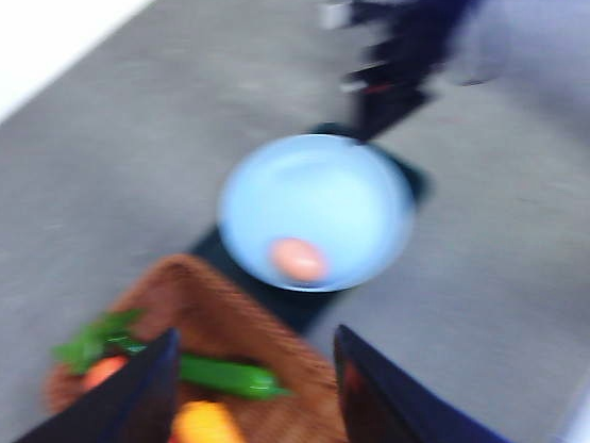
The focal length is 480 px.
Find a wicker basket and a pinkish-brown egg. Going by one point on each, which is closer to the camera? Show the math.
Wicker basket: at (296, 437), depth ≈ 44.5 cm
Pinkish-brown egg: at (298, 260), depth ≈ 50.1 cm
Depths: 44.5 < 50.1
Answer: wicker basket
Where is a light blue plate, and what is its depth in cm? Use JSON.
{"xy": [326, 191], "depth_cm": 58.0}
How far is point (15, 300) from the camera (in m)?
0.580
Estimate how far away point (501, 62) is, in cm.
64.4
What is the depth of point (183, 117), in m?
0.687
